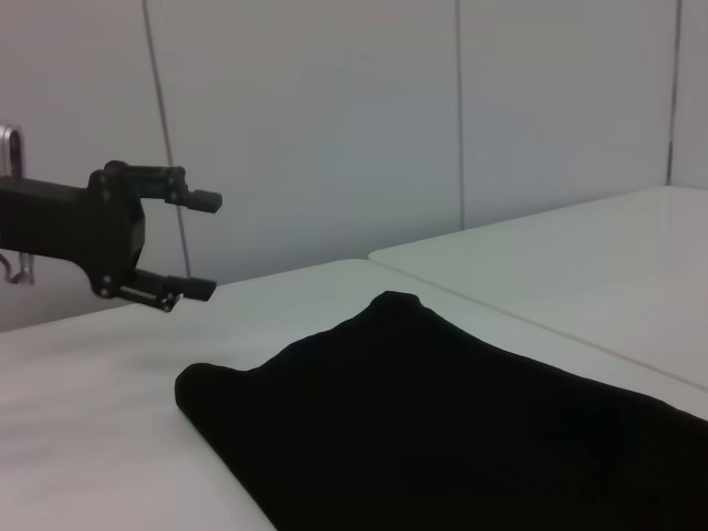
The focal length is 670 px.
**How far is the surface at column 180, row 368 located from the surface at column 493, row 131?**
585mm

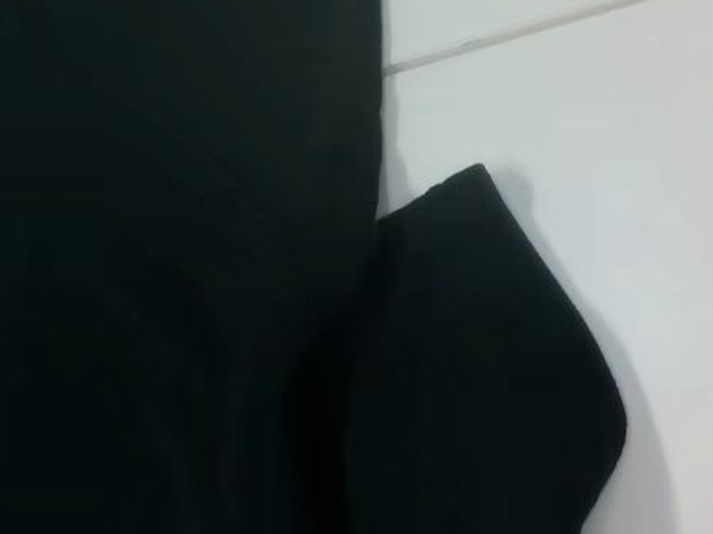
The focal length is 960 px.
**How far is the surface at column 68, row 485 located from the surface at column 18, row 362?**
47mm

